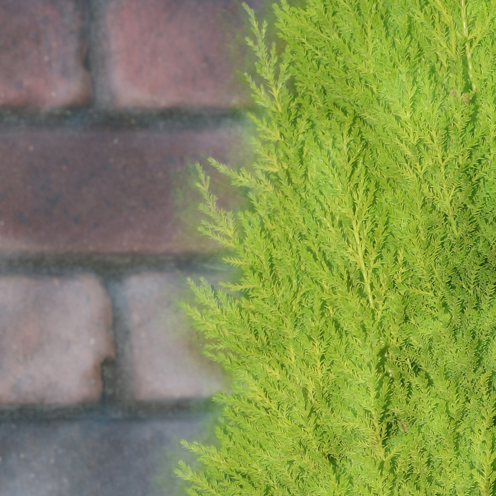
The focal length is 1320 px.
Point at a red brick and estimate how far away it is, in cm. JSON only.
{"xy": [175, 46], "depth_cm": 68.6}
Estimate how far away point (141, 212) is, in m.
0.69
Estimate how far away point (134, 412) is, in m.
0.71
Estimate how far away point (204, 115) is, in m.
0.69
